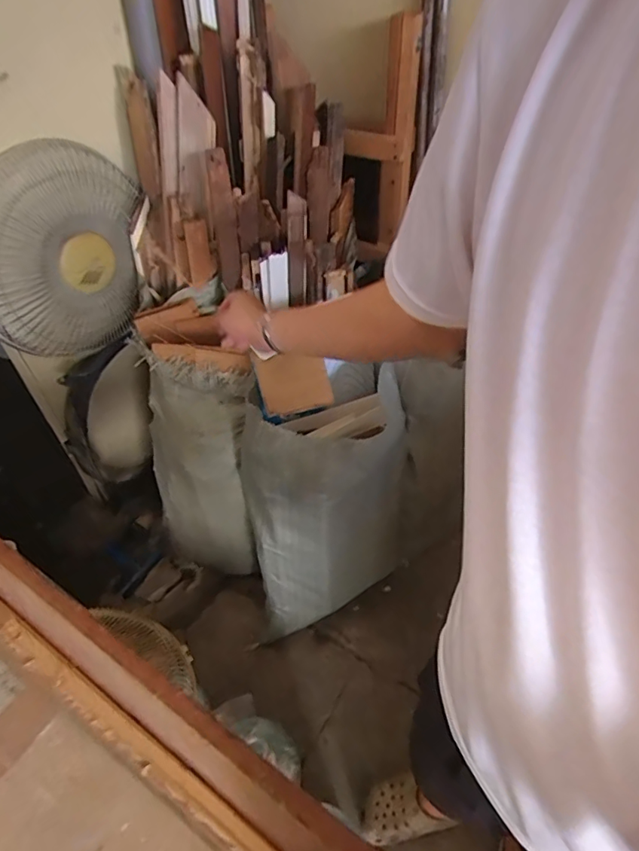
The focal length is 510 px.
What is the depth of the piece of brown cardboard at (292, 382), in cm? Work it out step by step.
Opposite edges: (258, 386), (331, 386)
Actual span ≈ 13.6 cm
Span in pixels = 331 − 258 = 73 px
Distance = focal length × actual span ÷ span in pixels = 510 × 13.6 ÷ 73 = 95.0 cm
